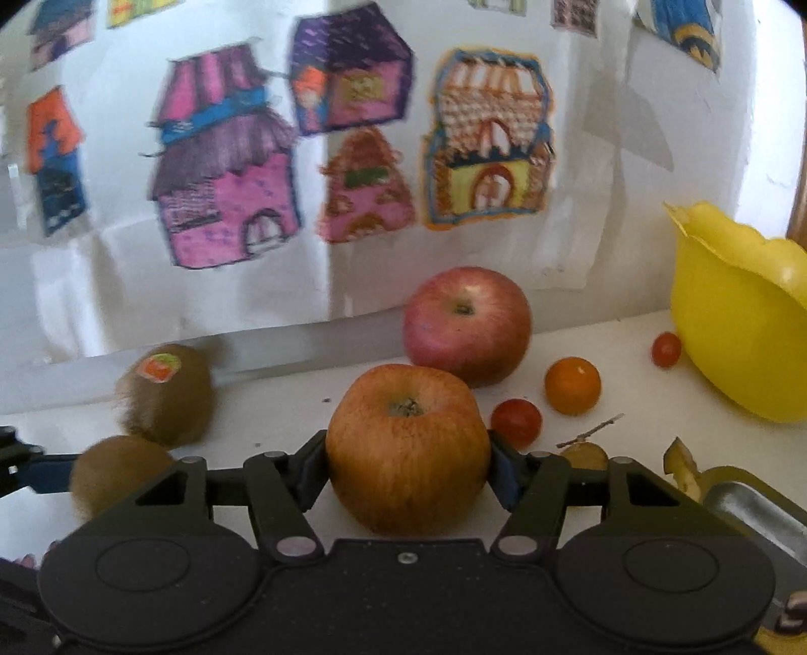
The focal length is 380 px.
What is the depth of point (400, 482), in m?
0.10
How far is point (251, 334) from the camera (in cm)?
19.8
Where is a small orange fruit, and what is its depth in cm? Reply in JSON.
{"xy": [573, 383], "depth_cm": 18.5}
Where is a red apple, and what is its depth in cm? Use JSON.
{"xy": [469, 321], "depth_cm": 18.0}
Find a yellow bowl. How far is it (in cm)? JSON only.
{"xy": [732, 344], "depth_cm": 16.1}
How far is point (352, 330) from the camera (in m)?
0.21
